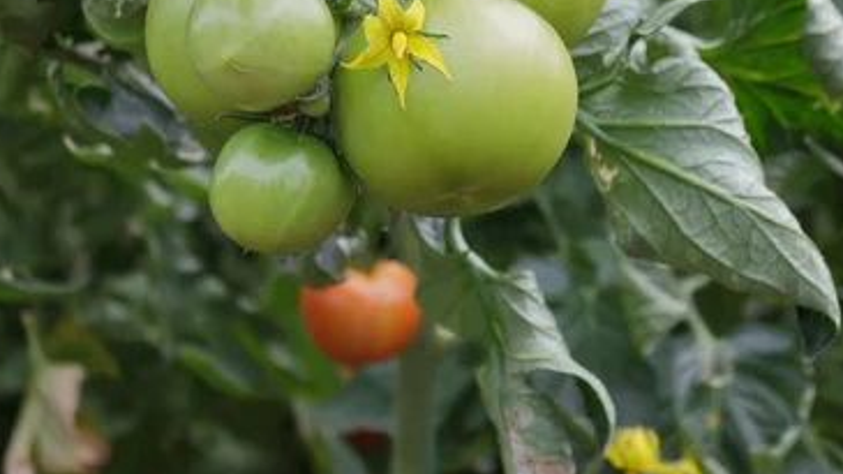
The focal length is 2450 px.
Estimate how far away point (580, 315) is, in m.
1.137
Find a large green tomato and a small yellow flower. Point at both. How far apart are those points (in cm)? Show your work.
Large green tomato: pixel (463, 109), depth ≈ 66.9 cm
Small yellow flower: pixel (398, 42), depth ≈ 65.4 cm
Difference across the image ≈ 2.4 cm
Depth difference = 66.9 − 65.4 = 1.5 cm
Total distance = √(difference across the image² + depth difference²) = √(2.4² + 1.5²) = 2.8 cm
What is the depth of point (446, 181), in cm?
68.0
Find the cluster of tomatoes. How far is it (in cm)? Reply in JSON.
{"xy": [379, 75], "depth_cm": 67.3}
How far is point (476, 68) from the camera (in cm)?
66.6
